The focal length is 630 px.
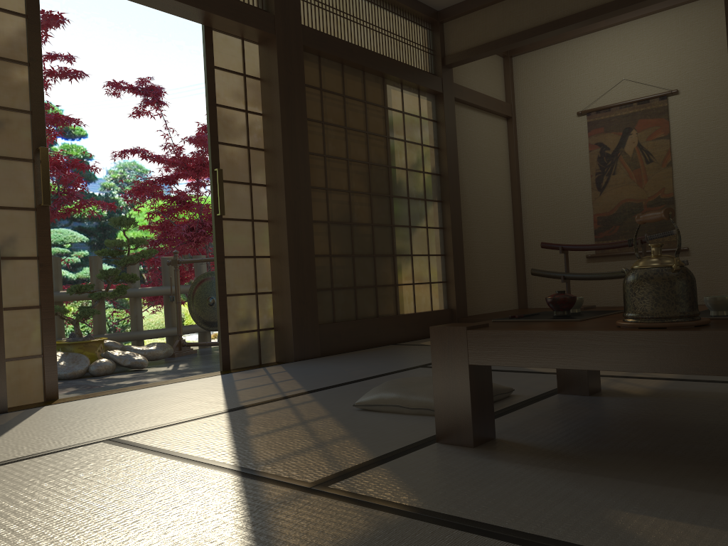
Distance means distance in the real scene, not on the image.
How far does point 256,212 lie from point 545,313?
2.57 metres

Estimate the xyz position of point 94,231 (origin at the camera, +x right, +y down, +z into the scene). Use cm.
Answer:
(-414, -64, 967)

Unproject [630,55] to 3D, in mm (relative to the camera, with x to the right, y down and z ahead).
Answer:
(2592, -2108, 6121)

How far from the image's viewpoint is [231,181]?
13.7 ft

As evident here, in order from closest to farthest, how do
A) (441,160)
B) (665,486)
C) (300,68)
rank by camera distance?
(665,486), (300,68), (441,160)

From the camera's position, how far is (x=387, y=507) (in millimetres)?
1376

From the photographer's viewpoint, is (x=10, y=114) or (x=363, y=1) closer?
(x=10, y=114)

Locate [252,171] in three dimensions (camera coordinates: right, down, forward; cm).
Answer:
(-76, -70, 433)

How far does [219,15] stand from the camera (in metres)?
3.95

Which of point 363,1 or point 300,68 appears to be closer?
point 300,68

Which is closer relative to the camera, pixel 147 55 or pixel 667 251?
pixel 667 251

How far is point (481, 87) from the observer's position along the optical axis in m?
6.54

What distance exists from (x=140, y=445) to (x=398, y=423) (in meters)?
0.87

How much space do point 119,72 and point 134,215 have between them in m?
2.28

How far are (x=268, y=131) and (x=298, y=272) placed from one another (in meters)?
1.00

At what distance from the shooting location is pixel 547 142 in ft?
22.0

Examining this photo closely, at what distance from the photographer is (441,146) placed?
5866 millimetres

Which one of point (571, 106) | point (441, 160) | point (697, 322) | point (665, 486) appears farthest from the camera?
point (571, 106)

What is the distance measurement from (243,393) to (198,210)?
17.1ft

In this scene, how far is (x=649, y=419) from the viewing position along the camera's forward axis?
2042 millimetres

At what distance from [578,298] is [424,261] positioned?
3425mm

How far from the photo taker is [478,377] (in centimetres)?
186

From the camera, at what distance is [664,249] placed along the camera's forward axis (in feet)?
19.5
